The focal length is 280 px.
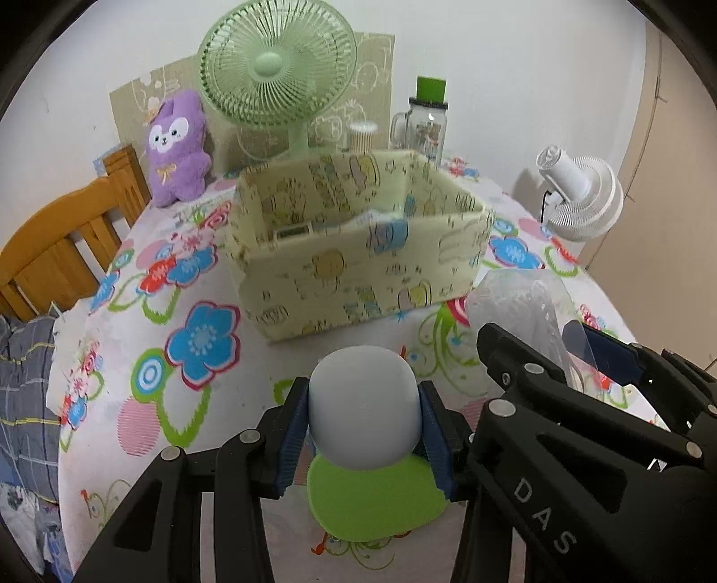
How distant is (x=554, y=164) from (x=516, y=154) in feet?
0.528

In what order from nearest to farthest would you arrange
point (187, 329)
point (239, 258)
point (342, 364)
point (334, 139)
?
point (342, 364)
point (239, 258)
point (187, 329)
point (334, 139)

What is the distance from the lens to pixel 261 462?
0.068 meters

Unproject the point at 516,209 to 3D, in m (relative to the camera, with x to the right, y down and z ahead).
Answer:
(0.266, -0.179, 0.397)

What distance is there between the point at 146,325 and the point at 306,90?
0.340 metres

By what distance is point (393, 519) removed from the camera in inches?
5.41

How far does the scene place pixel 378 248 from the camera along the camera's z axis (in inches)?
6.77

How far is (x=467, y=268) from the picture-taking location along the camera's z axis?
0.221 m

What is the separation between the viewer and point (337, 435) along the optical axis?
9.8 cm

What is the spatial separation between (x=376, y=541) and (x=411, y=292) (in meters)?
0.189

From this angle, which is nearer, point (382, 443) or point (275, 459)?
point (275, 459)

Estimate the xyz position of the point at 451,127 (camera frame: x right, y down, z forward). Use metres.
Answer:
(0.220, -0.458, 0.537)

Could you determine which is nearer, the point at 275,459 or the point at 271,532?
the point at 275,459

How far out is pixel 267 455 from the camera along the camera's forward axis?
6.8cm

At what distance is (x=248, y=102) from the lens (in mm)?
257

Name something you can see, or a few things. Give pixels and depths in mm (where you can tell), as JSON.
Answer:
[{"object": "green desk fan", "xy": [278, 71]}, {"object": "cotton swab tub", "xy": [362, 134], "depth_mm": 445}, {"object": "pale yellow patterned storage box", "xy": [359, 273], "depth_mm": 185}, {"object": "wooden chair", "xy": [58, 251]}, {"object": "clear box", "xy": [520, 305]}, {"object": "green lid", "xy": [431, 89], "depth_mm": 348}]

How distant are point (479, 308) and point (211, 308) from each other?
0.243m

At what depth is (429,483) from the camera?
15.1cm
